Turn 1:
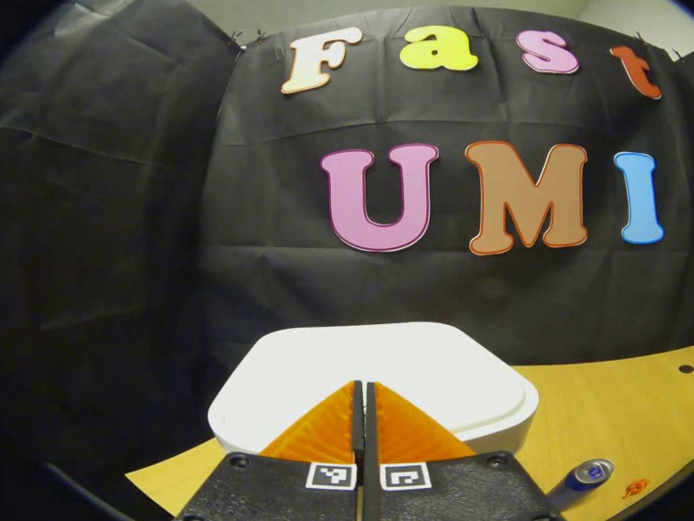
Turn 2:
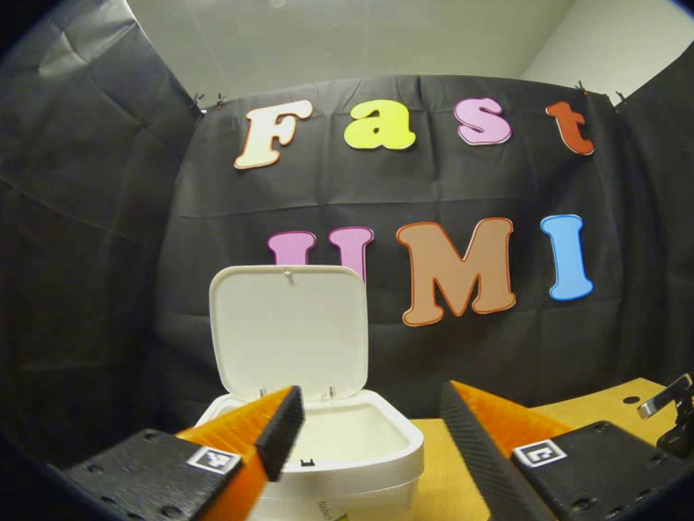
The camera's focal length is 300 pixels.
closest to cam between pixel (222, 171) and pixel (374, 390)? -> Pixel (374, 390).
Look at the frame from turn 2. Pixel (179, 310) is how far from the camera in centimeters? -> 79.3 cm.
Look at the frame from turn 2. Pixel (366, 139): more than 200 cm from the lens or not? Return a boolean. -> False
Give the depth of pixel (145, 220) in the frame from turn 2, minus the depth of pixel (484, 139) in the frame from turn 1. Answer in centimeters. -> 15.1 cm.
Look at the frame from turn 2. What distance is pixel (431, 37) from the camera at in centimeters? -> 134.2 cm.
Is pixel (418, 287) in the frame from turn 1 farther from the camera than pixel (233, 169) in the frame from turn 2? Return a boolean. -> False
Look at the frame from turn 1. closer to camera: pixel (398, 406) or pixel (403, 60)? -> Pixel (398, 406).
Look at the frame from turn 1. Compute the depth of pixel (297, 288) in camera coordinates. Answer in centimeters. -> 80.2 cm.
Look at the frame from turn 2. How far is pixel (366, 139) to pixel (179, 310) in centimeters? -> 84.2 cm.
